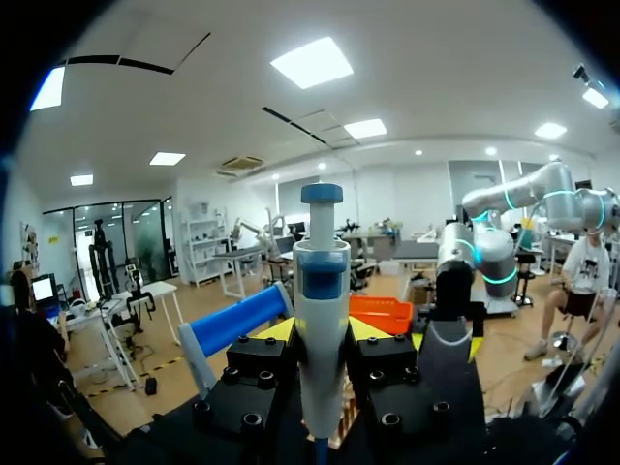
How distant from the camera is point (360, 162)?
15.659 feet

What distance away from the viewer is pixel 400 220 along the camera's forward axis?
5.056m

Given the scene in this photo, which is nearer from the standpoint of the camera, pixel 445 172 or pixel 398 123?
pixel 398 123

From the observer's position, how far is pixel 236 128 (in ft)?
8.098

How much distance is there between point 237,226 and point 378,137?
294.2cm

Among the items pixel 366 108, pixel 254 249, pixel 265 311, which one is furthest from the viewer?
pixel 254 249

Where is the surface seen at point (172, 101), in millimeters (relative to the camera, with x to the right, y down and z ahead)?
(-1576, -1517, 1376)

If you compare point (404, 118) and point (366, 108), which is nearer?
point (366, 108)

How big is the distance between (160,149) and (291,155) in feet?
8.882

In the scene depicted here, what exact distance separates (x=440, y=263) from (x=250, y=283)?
13.600 feet

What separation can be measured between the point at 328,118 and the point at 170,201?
15.620 feet

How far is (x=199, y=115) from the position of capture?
72.68 inches

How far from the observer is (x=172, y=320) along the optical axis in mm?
2264

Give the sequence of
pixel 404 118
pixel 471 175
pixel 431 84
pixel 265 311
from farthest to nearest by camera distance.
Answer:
1. pixel 471 175
2. pixel 404 118
3. pixel 431 84
4. pixel 265 311

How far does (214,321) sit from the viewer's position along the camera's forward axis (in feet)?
1.088

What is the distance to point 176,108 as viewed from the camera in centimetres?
153.9

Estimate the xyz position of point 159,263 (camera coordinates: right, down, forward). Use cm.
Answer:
(-460.2, 58.6, 457.1)

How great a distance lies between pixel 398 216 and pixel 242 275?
166.64 inches

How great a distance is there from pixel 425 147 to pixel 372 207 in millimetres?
2199

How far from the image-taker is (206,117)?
6.403ft

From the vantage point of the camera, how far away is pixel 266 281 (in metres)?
3.372

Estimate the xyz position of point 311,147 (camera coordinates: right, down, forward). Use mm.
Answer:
(-169, -1896, 3811)
